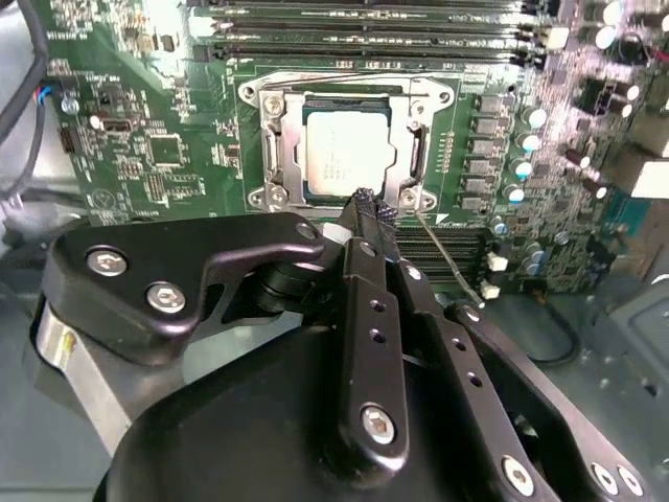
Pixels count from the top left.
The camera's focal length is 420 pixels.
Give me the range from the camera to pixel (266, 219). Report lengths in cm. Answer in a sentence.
Its depth is about 10.8 cm.
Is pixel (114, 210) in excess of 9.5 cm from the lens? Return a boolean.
True
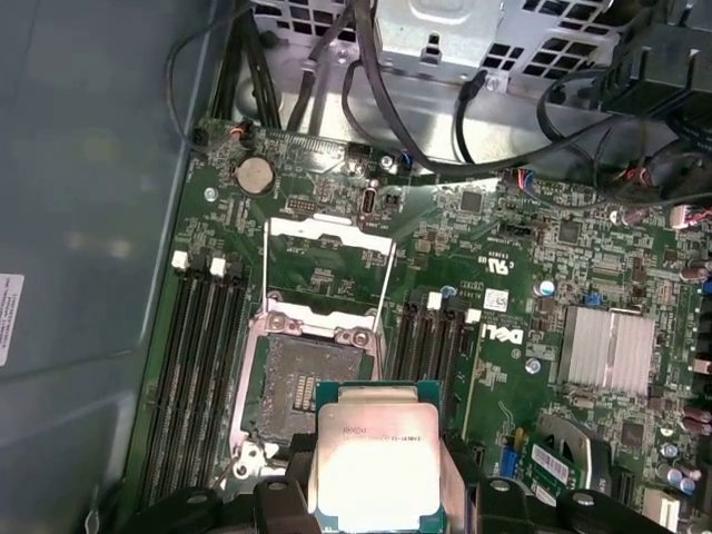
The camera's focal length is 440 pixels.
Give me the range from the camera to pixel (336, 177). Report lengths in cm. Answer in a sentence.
Its depth is about 25.2 cm.
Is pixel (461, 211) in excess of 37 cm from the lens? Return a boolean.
False
